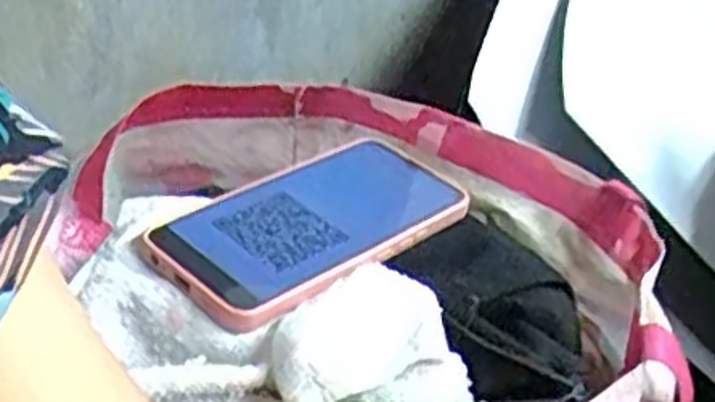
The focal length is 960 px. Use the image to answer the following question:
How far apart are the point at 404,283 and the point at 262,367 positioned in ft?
0.28

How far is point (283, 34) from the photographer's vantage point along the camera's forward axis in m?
0.85

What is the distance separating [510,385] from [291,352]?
98 millimetres

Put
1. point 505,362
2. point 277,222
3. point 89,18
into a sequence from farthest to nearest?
1. point 89,18
2. point 277,222
3. point 505,362

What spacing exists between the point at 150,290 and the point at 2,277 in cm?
20.7

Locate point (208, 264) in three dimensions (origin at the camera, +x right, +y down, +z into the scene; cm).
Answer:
(-6.9, 2.9, 44.0)

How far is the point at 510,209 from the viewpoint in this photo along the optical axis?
0.56 m

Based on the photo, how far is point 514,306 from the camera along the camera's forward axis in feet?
1.45

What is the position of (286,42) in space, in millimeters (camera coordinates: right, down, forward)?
(-63, -142, 858)

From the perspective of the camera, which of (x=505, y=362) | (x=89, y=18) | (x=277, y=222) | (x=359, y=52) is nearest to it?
(x=505, y=362)

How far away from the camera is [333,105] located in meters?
0.59

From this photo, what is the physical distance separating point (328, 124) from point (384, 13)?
0.42 m

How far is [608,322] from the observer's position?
0.52 m

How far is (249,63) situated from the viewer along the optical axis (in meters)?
0.81

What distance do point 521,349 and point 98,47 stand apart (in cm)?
39.0

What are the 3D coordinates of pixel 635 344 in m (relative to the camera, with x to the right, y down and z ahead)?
(0.125, 0.065, 0.439)

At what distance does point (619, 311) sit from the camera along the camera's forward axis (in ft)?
1.68

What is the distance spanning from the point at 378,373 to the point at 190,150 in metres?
0.27

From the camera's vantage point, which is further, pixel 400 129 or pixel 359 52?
pixel 359 52

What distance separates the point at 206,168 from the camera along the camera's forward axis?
2.032 ft

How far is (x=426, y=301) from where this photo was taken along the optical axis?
0.43 metres

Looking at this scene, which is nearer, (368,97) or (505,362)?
(505,362)

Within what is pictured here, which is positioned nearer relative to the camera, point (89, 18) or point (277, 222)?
point (277, 222)
